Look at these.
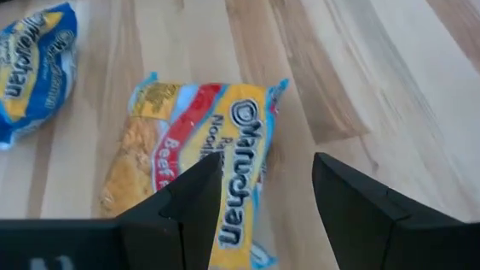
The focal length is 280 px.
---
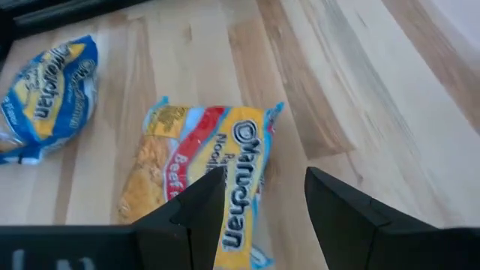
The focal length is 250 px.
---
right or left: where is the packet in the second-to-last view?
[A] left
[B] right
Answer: [A]
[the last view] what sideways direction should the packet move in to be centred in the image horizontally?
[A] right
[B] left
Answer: [A]
